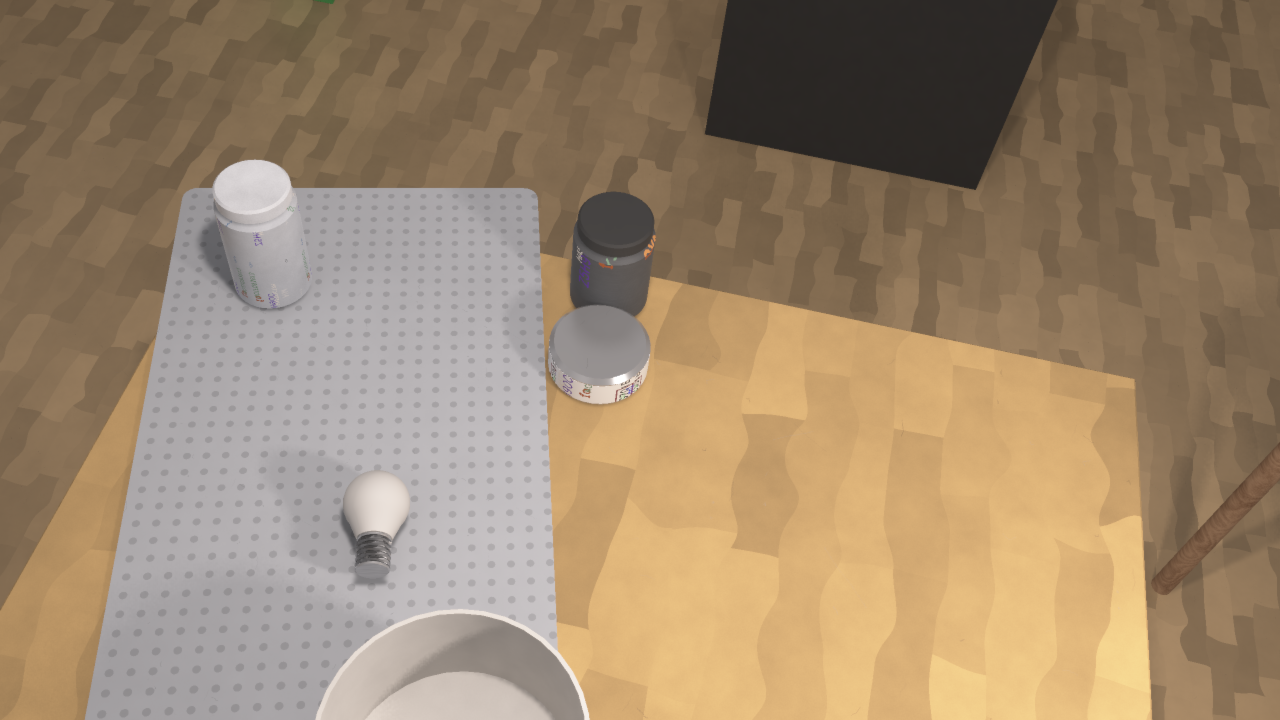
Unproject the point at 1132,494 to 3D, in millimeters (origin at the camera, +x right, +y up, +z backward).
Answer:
(409, -112, -1025)

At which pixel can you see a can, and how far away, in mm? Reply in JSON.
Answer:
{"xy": [598, 354], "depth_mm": 1020}

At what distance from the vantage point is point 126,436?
3.202ft

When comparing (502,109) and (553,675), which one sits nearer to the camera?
(553,675)

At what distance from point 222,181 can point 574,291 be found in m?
0.301

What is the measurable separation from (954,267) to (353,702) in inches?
57.09

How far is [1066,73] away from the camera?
2.348m

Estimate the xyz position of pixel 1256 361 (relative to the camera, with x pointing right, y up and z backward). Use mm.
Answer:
(979, -2, -1961)

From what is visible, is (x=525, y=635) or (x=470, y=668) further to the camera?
(x=470, y=668)

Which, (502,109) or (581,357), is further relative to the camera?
(502,109)

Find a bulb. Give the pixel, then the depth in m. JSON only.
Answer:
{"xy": [375, 518], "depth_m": 0.903}

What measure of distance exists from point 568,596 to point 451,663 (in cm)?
10.6

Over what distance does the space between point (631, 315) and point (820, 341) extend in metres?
0.174

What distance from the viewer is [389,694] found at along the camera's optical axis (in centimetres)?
86.1

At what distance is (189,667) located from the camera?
2.845 feet

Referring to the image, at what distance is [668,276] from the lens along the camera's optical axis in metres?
1.962

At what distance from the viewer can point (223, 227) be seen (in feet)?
3.221

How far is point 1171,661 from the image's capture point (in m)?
1.638

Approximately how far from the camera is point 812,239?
2036 mm
